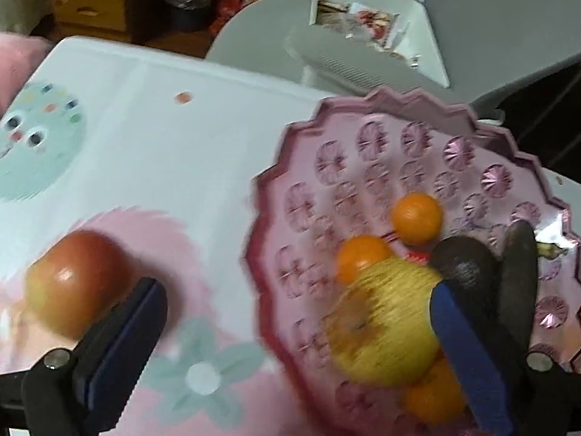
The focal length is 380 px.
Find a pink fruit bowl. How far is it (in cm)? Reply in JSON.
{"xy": [334, 181], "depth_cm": 26.1}
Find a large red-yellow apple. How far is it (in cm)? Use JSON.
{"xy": [85, 271], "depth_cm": 16.4}
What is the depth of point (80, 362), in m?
0.068
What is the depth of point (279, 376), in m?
0.217
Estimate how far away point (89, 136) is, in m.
0.271
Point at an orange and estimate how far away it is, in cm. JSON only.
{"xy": [416, 214], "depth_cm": 25.9}
